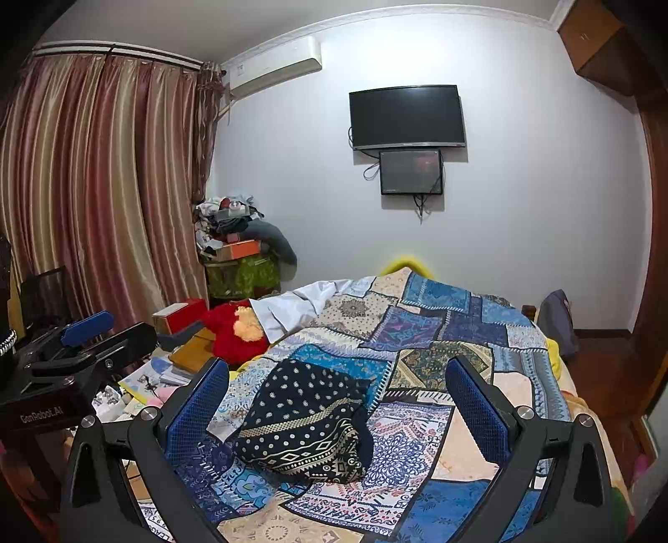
Checking: how far is pixel (186, 336) from pixel (161, 398)?
(A) 0.9 meters (B) 0.5 meters (C) 0.3 meters
Answer:
(B) 0.5 meters
How far away from the viewer does pixel (393, 318) sit?
(A) 1.2 meters (B) 0.6 meters (C) 0.4 meters (D) 0.9 meters
Answer:
(D) 0.9 meters
Compute the depth of pixel (193, 281) in camera coordinates.
(A) 3.4 meters (B) 1.8 meters
Answer:
(B) 1.8 meters
camera to pixel (186, 336) distance pls
(A) 0.2 meters (B) 2.3 meters (C) 0.5 meters (D) 1.1 meters
Answer:
(D) 1.1 meters
What is the distance between the camera and pixel (161, 398)?
(A) 1.1 meters (B) 0.6 meters (C) 0.4 meters (D) 0.2 meters
Answer:
(B) 0.6 meters
For the log: distance between pixel (193, 281) and pixel (479, 270)?
(A) 3.8 meters (B) 2.1 meters
Answer:
(B) 2.1 meters
